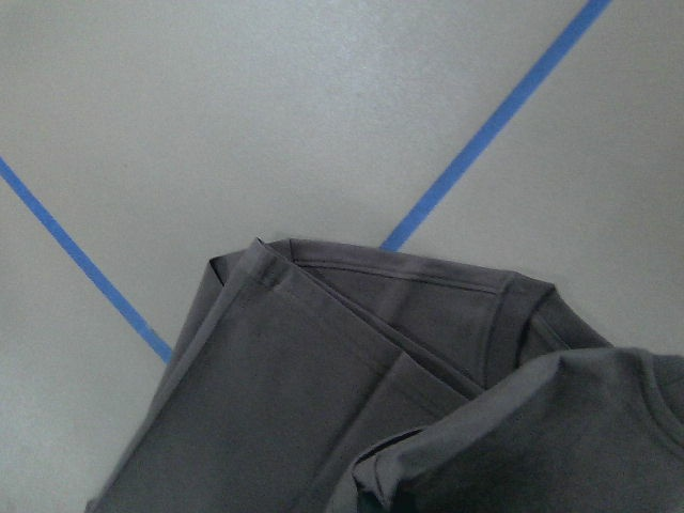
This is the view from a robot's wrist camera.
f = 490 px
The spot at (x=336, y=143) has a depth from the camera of 0.316m.
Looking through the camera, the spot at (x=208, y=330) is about 0.329m away.
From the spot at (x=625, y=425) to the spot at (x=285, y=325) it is 0.192m.
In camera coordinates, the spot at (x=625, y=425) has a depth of 0.239m.
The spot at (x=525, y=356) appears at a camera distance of 0.270m.
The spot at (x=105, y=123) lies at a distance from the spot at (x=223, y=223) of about 0.129m.
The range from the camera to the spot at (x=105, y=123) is 0.369m.
